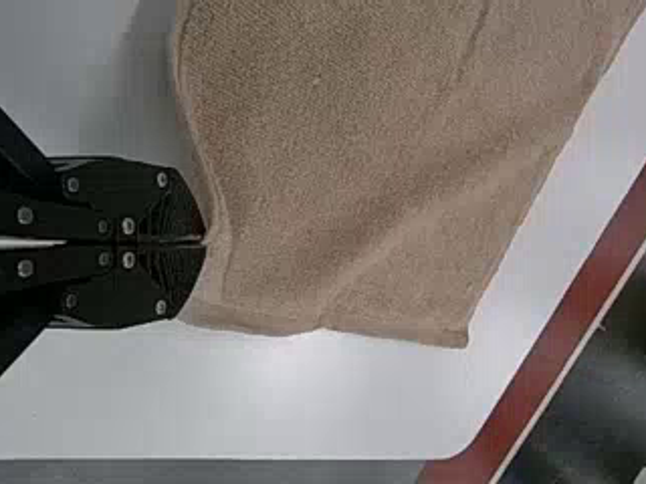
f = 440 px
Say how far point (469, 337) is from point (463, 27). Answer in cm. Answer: approximately 28.3 cm
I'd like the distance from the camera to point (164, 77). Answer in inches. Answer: approximately 8.6 in
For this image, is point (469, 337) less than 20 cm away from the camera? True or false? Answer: false
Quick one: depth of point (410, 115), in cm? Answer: approximately 28.5 cm
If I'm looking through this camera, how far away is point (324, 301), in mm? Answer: approximately 304 mm
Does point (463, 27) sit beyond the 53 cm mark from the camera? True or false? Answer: false
